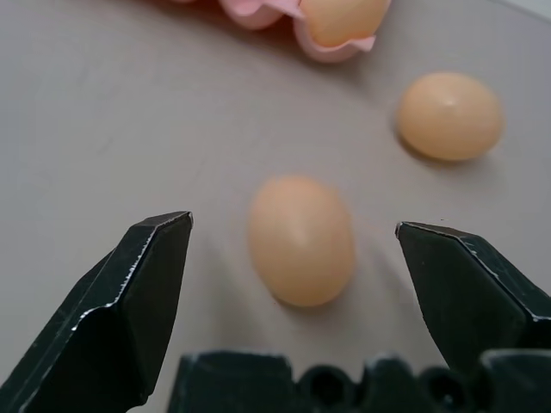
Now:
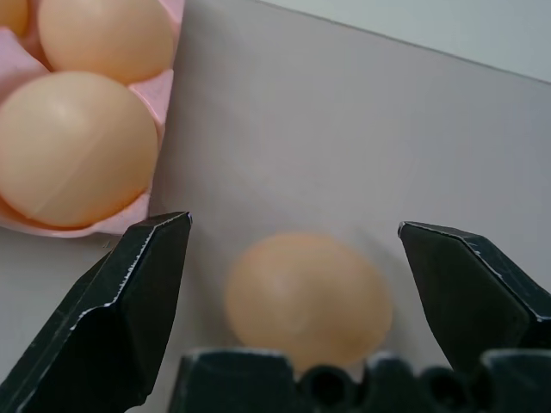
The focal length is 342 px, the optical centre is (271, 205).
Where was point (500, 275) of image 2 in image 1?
on the gripper
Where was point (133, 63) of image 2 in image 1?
out of view
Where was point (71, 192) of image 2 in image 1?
[333, 22]
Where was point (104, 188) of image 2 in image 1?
[347, 27]
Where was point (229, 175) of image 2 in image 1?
[399, 62]
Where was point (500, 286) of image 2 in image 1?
on the gripper
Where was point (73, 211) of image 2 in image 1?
[329, 34]
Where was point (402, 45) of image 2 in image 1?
out of view
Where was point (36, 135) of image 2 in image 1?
out of view
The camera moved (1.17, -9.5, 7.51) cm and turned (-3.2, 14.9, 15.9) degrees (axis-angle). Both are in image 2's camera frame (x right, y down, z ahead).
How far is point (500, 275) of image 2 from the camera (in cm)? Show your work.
Same point in image 1: it moves with the camera, so can't triangulate
Estimated depth ≈ 6.4 cm
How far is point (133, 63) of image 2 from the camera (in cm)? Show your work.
Same point in image 1: out of view, so can't triangulate
Estimated depth ≈ 10.8 cm
